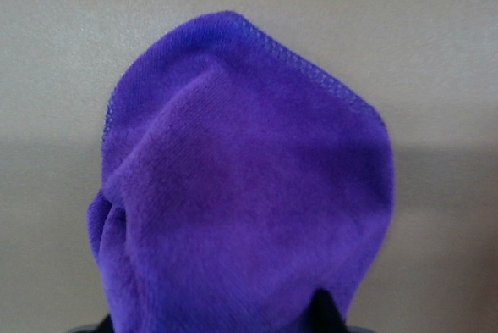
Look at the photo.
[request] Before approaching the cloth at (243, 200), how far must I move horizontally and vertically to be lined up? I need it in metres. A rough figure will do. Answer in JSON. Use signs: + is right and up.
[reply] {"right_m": 0.01, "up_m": 0.06}
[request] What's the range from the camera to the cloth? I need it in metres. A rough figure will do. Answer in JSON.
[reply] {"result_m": 0.13}
